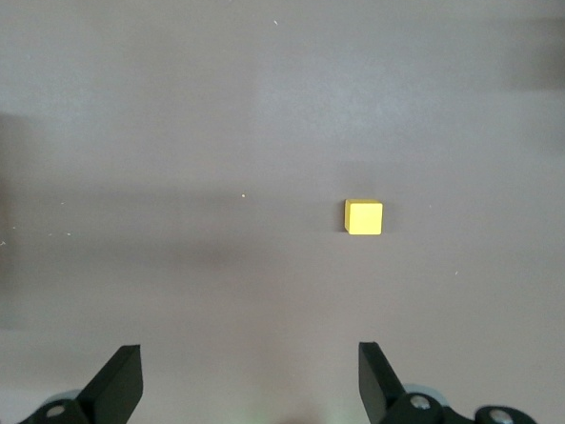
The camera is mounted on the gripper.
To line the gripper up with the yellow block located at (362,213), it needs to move 150mm right.
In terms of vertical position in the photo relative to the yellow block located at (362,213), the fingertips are further down.
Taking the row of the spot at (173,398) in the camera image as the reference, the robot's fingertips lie above it.
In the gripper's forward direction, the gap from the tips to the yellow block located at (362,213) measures 407mm.
